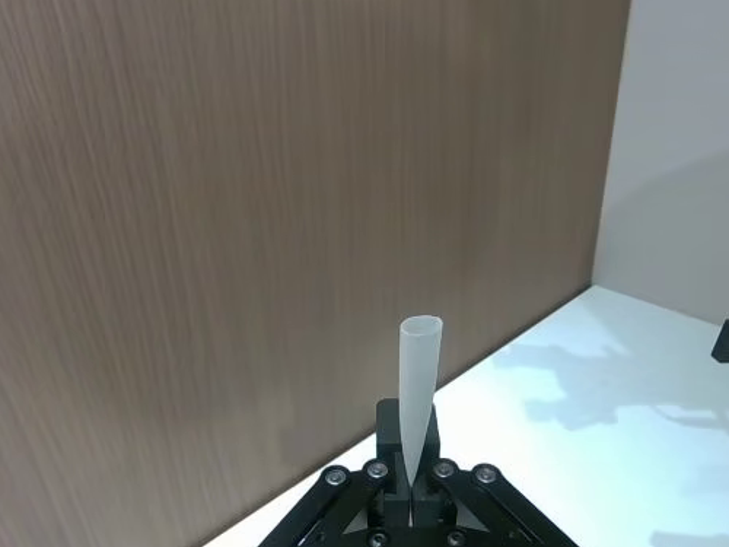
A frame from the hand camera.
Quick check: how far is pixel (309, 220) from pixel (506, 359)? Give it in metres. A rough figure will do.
It comes to 0.33 metres.
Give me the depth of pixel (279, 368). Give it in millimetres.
Around 443 millimetres.
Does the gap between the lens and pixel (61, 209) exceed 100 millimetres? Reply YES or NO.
YES.
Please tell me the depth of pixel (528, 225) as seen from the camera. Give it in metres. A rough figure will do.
Close to 0.62 metres.
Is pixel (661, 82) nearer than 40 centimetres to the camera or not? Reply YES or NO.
NO.
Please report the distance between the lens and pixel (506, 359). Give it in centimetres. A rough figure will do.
Pixel (506, 359) sits about 64 centimetres away.
